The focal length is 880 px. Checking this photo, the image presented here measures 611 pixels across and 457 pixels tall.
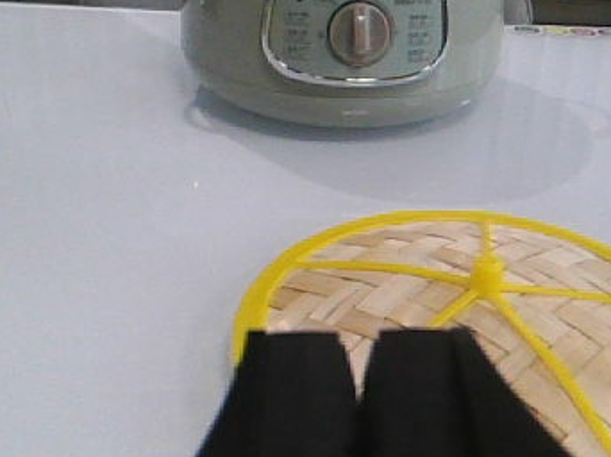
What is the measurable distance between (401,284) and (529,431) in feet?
1.002

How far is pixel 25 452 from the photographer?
14.10 inches

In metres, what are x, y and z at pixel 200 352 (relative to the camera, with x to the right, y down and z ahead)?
(-0.048, 0.056, 0.413)

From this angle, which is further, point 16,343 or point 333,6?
point 333,6

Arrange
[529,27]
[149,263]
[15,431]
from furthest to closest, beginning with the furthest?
[529,27]
[149,263]
[15,431]

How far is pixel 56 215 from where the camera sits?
0.518 m

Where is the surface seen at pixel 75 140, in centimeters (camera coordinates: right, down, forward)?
(-15.5, -6.0, 60.3)

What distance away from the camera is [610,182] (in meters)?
0.575

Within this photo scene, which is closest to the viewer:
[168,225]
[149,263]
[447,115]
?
[149,263]

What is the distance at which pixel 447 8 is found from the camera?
0.566m

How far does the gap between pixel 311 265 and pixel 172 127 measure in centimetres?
23.3

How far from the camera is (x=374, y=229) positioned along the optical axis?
0.472 meters

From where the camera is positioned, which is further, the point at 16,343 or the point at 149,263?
the point at 149,263

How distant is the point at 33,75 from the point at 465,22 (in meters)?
0.346

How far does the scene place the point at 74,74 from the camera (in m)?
0.708

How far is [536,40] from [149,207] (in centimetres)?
47.2

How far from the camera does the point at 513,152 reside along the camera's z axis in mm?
611

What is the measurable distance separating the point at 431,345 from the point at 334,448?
0.084 ft

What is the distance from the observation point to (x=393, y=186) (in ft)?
1.836

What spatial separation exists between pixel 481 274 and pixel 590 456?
96mm

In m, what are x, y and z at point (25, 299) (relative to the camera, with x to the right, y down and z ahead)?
(-0.137, 0.034, 0.446)

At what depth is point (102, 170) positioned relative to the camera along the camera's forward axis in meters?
0.566

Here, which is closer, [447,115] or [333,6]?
[333,6]
